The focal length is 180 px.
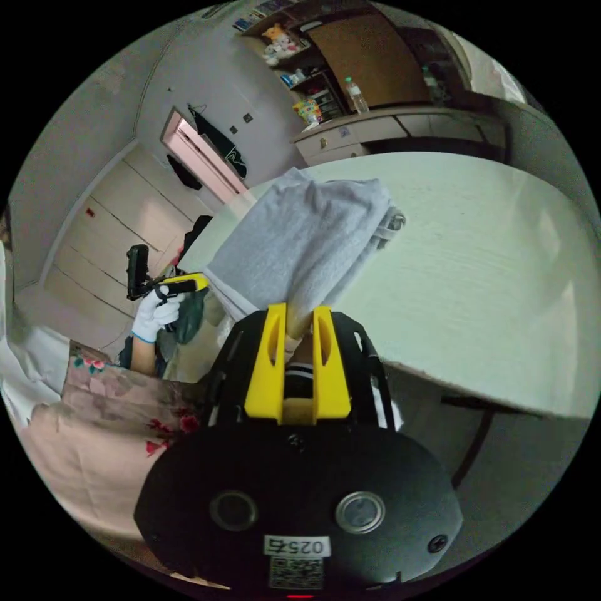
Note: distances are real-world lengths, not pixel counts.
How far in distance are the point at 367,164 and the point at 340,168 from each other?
0.238 ft

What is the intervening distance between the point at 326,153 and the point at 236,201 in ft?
2.70

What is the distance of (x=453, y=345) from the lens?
0.11 metres

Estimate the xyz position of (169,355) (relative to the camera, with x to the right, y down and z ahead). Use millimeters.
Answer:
(-803, 287, 863)

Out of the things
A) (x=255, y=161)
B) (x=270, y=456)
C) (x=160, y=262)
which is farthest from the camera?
(x=160, y=262)

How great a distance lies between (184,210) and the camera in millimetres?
2647

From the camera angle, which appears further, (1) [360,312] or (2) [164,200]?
(2) [164,200]

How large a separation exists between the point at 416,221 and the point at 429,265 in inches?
2.82

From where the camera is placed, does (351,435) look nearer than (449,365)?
Yes

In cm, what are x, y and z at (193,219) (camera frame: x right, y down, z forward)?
(-214.8, -174.2, 284.5)

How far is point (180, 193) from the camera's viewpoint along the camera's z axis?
2.45m

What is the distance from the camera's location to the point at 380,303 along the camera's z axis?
0.532 ft

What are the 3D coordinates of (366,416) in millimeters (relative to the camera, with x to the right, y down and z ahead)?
(24, 41, 56)

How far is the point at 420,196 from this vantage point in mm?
189

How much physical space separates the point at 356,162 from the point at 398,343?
1.345 feet

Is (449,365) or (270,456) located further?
(449,365)

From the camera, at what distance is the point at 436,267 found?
0.14 meters

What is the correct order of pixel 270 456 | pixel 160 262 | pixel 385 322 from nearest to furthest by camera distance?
1. pixel 270 456
2. pixel 385 322
3. pixel 160 262

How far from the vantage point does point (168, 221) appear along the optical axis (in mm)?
2498

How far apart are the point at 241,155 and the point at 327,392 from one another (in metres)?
2.70

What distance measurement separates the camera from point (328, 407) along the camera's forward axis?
0.06m

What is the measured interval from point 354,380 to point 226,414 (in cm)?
5.3

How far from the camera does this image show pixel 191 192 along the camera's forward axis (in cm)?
260.1
